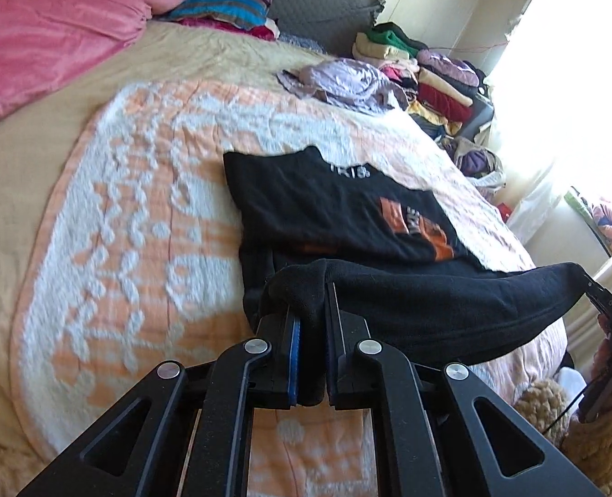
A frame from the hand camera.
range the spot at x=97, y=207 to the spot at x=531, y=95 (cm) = 233.3
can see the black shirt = yes
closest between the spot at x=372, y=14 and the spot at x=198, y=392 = spot at x=198, y=392
